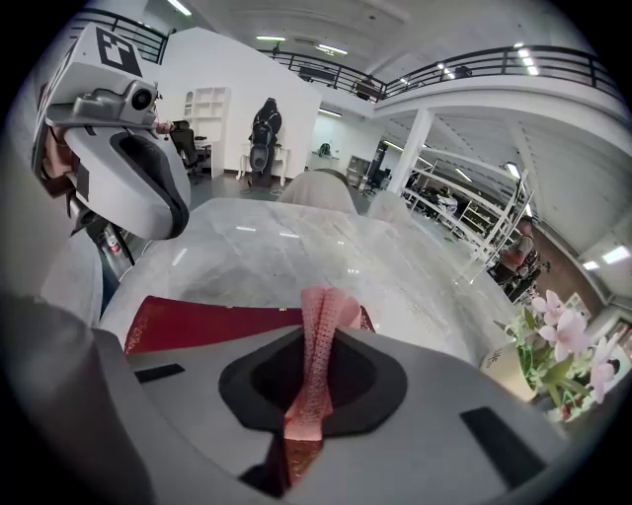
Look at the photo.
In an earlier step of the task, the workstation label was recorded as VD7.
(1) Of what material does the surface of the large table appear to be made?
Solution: The table surface appears to be made of polished marble or a similar stone.
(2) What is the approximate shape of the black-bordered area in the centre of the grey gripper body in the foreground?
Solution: Roughly hexagonal
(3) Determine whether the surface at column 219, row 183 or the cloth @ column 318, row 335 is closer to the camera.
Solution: The cloth @ column 318, row 335.
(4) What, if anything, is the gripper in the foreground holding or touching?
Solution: The gripper appears to be holding a pink piece of textured, fabric-like material.
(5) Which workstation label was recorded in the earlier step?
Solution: VD7
